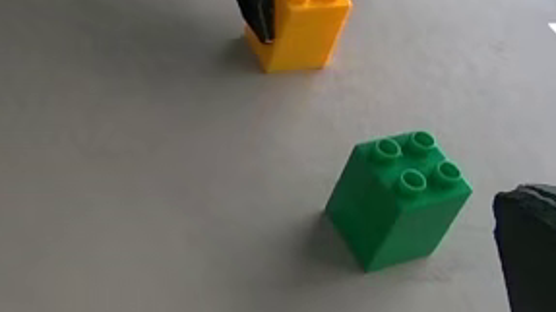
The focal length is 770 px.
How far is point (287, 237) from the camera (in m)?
0.27
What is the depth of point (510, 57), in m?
0.36
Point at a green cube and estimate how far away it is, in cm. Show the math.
Position in the image: (396, 198)
Endpoints: (340, 235), (449, 161)
Size in the image = √((449 − 340)² + (235 − 161)²) = 132 px
Physical size ≈ 4.5 cm
Depth = focal length × physical size ÷ size in the image = 770 × 4.5 ÷ 132 = 26.2 cm
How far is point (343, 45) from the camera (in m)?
0.35
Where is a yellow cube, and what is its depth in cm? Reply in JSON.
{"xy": [301, 14], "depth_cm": 30.6}
